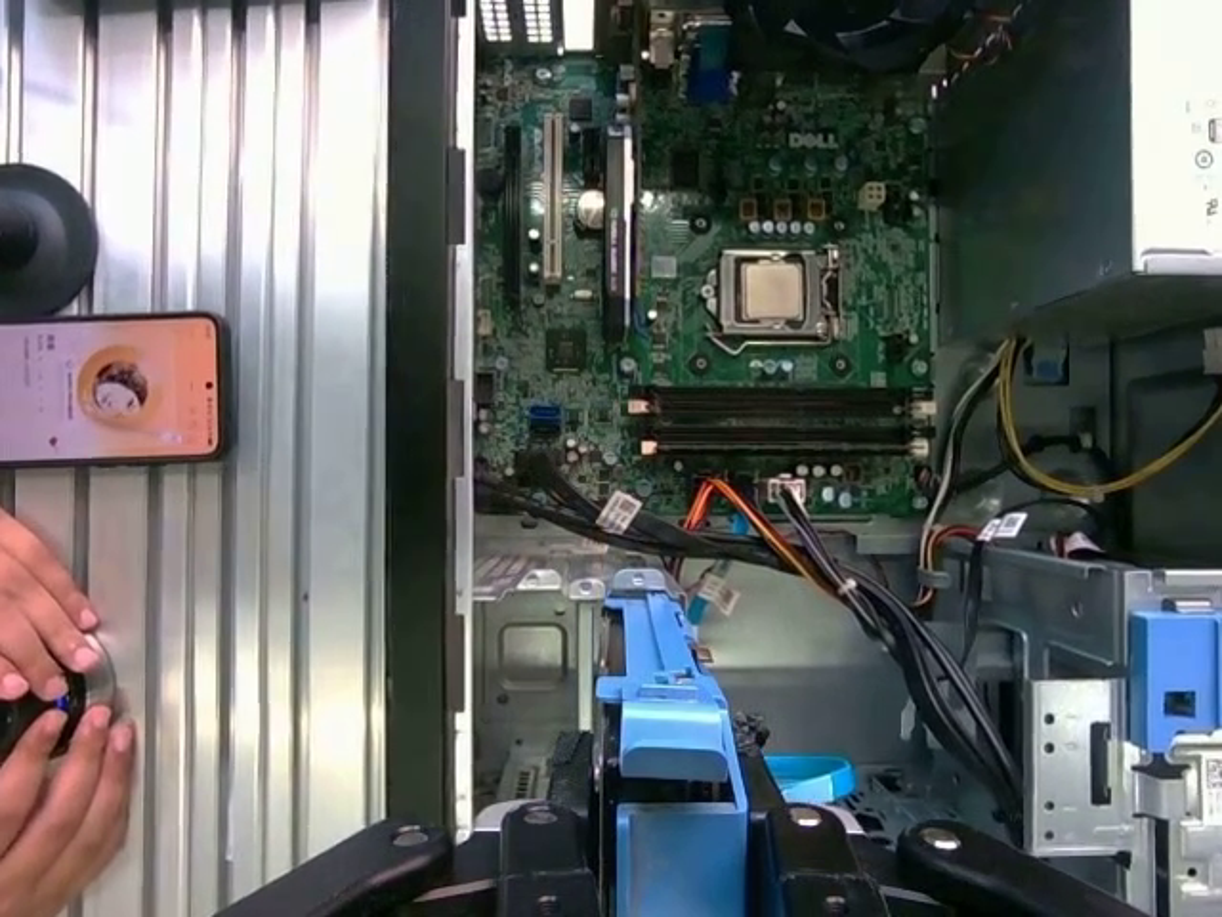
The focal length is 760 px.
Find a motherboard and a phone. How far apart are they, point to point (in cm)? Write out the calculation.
Motherboard: pixel (707, 237), depth ~ 40.1 cm
Phone: pixel (100, 390), depth ~ 39.2 cm
Gap in the image plane ~ 32.9 cm
Depth gap = 40.1 - 39.2 = 0.9 cm
Straight-line distance = sqrt(gap in the image plane**2 + depth gap**2) = sqrt(32.9**2 + 0.9**2) = 32.9 cm
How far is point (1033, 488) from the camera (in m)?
0.412
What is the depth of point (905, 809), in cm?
37.6
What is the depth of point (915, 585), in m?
0.413
